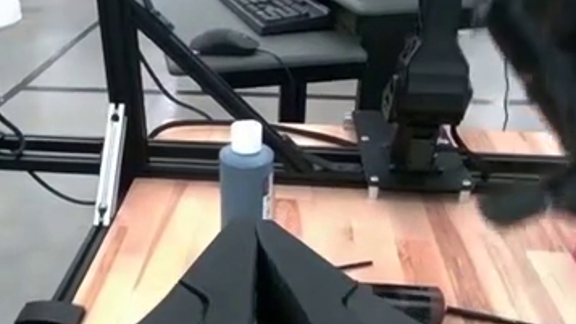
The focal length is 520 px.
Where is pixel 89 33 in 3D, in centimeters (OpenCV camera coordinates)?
(-149.5, -97.6, 375.6)

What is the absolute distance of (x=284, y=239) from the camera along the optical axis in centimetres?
9.5

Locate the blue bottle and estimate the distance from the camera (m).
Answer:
[246,187], 0.470 m

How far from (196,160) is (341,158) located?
0.637ft

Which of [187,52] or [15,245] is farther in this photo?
[15,245]

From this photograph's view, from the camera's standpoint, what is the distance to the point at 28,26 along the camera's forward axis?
388.8cm

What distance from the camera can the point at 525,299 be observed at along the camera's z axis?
53.5cm

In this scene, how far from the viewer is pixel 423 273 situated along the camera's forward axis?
0.557 metres

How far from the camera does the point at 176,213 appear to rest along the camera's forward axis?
0.617 metres

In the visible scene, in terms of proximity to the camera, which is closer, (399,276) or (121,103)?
(399,276)

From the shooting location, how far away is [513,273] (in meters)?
0.567

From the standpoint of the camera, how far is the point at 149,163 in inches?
26.93

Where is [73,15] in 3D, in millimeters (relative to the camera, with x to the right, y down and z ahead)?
(-1799, -1237, 4157)

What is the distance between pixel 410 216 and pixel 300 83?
14.99 inches

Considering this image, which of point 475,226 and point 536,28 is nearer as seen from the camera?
point 536,28

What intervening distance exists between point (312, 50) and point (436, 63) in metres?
0.372

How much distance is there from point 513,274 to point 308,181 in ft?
0.803

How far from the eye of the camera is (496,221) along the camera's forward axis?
1.184 ft
